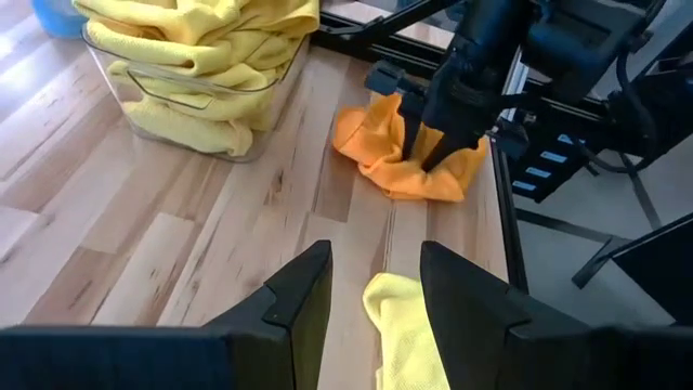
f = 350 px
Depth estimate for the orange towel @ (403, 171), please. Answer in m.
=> 0.401 meters.
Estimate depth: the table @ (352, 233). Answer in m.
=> 0.365 meters.
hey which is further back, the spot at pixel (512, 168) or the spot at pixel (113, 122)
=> The spot at pixel (512, 168).
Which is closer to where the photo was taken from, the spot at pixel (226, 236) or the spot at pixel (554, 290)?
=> The spot at pixel (226, 236).
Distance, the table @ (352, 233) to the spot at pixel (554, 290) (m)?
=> 1.440 meters.
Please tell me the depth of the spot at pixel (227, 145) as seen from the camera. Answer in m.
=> 0.363 meters.
